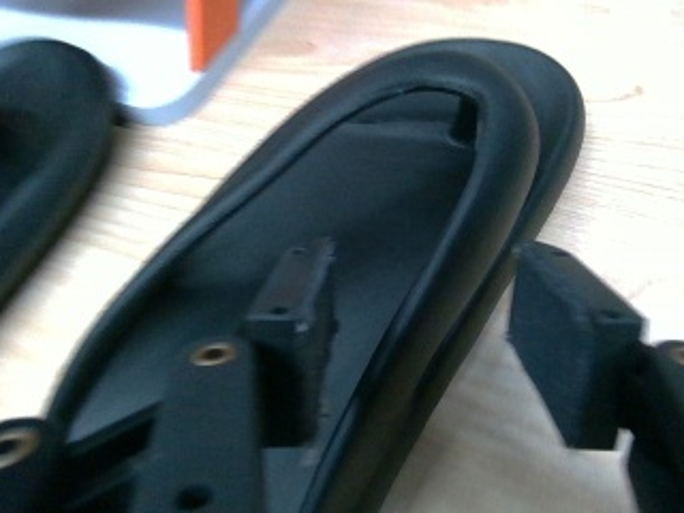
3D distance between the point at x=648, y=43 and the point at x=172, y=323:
0.250 m.
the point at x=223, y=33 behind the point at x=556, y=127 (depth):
0.069 m.
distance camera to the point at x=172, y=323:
0.179 m.
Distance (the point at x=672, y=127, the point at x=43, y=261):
0.276 m.
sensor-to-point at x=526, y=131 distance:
0.154 m.
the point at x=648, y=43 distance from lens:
0.213 m.
